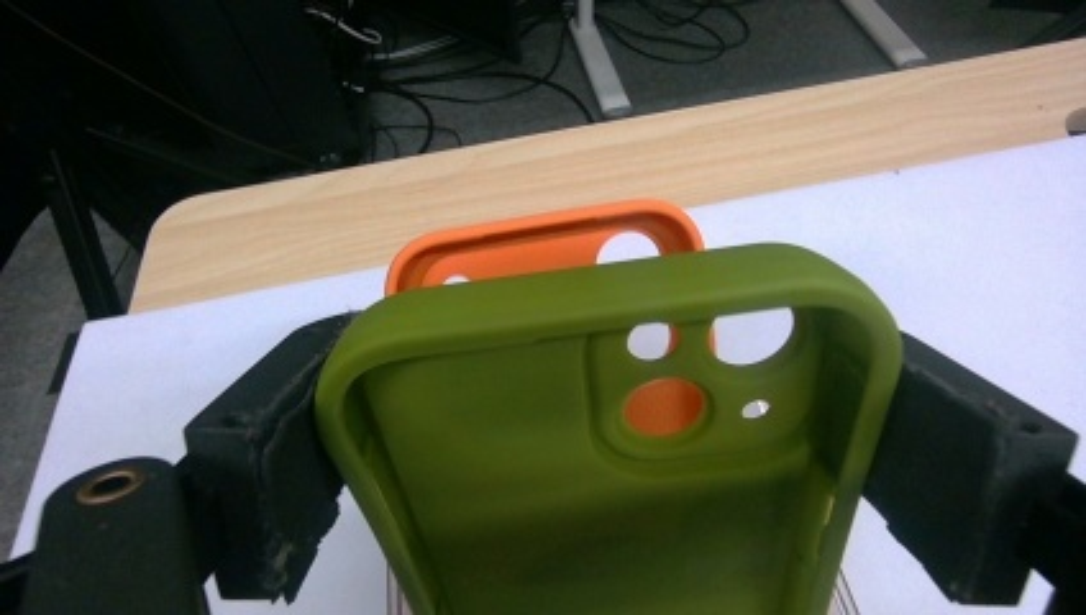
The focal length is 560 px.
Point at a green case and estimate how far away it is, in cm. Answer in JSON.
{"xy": [549, 508], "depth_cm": 9.0}
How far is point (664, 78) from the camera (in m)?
1.392
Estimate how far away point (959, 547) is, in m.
0.067
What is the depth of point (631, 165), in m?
0.327
